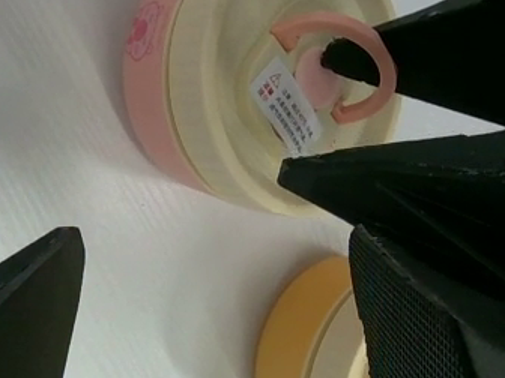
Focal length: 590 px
range to the pink handle seen at x=335, y=23	218 mm
the pink handle seen at x=335, y=23 horizontal side vs hand	Right
